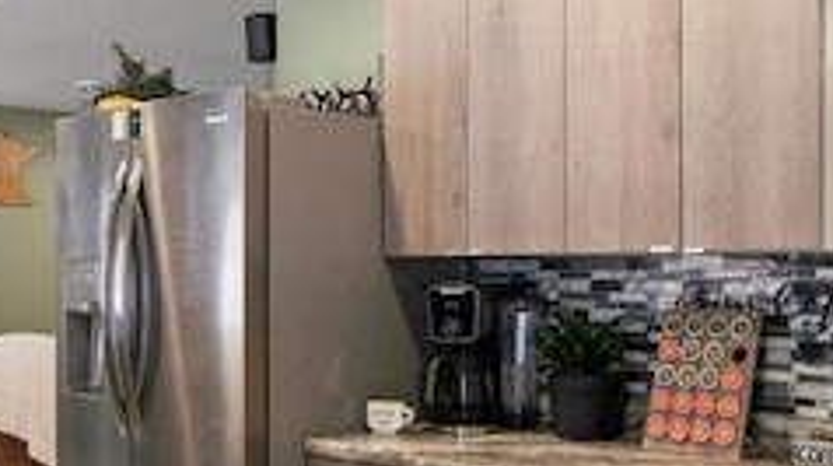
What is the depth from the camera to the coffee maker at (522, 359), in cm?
307.2
